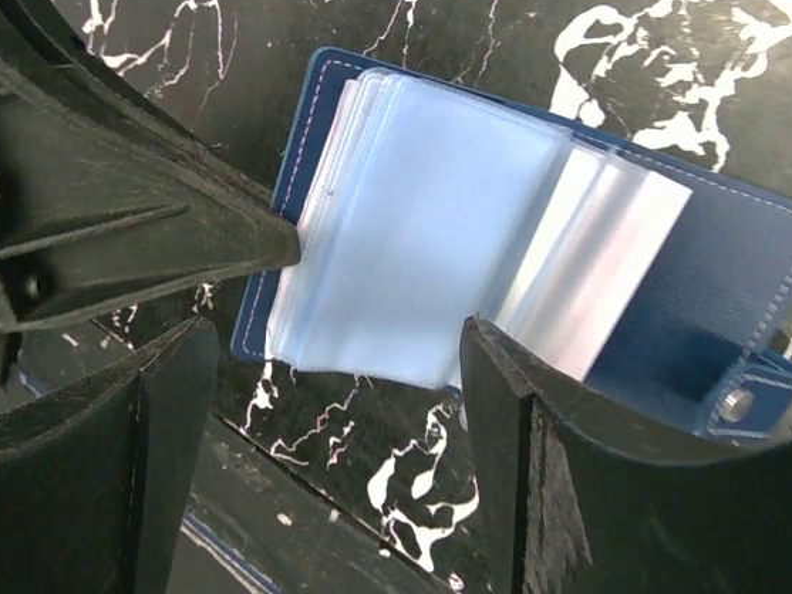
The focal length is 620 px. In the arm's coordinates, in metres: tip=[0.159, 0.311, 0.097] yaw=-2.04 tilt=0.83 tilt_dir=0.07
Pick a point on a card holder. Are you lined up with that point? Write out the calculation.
Card holder: at (686, 358)
Where the gripper would land, going straight down: (407, 295)
Offset right in the image ≈ 0.076 m
Offset up in the image ≈ -0.014 m
Image right, in the arm's axes = (cos(yaw), sin(yaw)) = (cos(-2.04), sin(-2.04)) = (-0.452, -0.892)
Image up, in the arm's axes = (-sin(yaw), cos(yaw)) = (0.892, -0.452)
Move = offset right * image right + offset up * image up = 0.076 * (-0.452, -0.892) + (-0.014) * (0.892, -0.452) = (-0.047, -0.061) m
Goal = tip + move = (0.159, 0.311) + (-0.047, -0.061) = (0.112, 0.250) m
Distance to move = sqrt((-0.047)^2 + (-0.061)^2) = 0.077 m
Lined up (within 0.02 m)? 0.077 >= 0.02, so no
